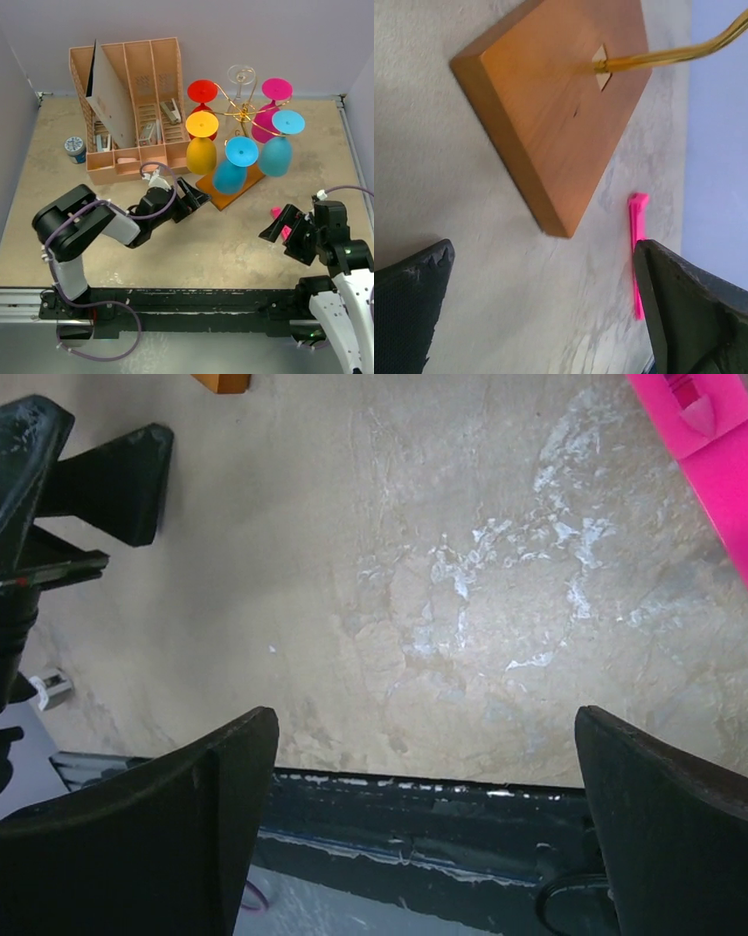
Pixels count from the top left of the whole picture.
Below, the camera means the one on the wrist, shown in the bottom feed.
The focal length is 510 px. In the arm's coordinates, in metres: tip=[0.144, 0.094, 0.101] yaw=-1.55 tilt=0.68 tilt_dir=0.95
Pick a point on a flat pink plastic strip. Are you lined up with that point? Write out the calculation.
Flat pink plastic strip: pixel (733, 480)
Spot straight below the gripper: (549, 607)
Offset right in the image ≈ 0.058 m
Offset up in the image ≈ 0.059 m
Image right, in the arm's axes = (cos(yaw), sin(yaw)) = (cos(-1.55), sin(-1.55)) = (0.021, -1.000)
Image up, in the arm's axes = (-sin(yaw), cos(yaw)) = (1.000, 0.021)
Move = offset right · image right + offset up · image up = 0.058 · (0.021, -1.000) + 0.059 · (1.000, 0.021) = (0.060, -0.057) m
Goal = tip + move = (0.144, 0.094) + (0.060, -0.057) = (0.204, 0.037) m
Distance to move = √(0.060² + (-0.057)²) = 0.083 m
Lined up (within 0.02 m)? 0.083 ≥ 0.02, so no
